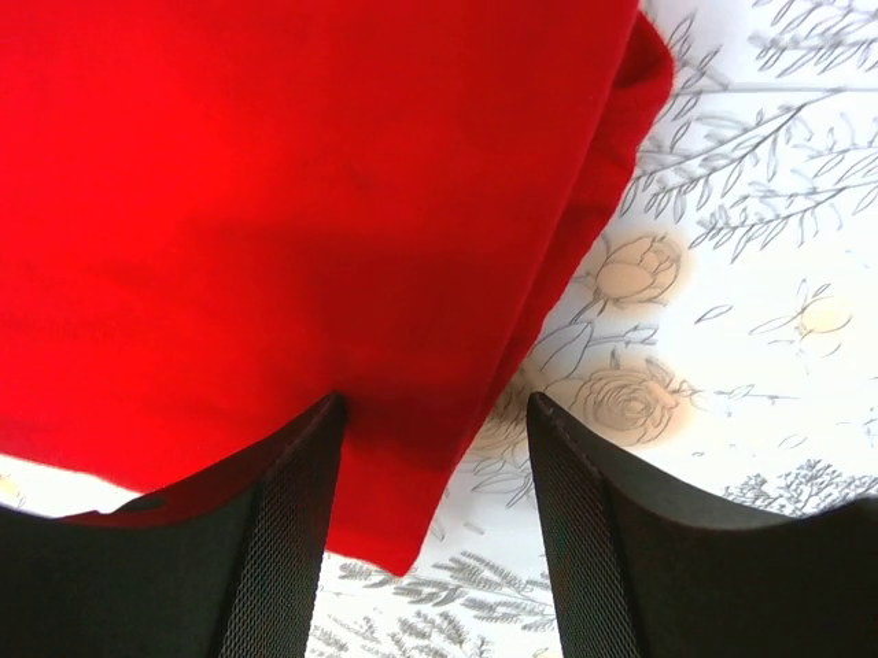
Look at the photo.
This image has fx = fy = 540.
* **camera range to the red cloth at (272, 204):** 12.7 cm
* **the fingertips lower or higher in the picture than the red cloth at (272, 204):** lower
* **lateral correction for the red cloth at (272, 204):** left
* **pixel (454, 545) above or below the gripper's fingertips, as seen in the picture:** below
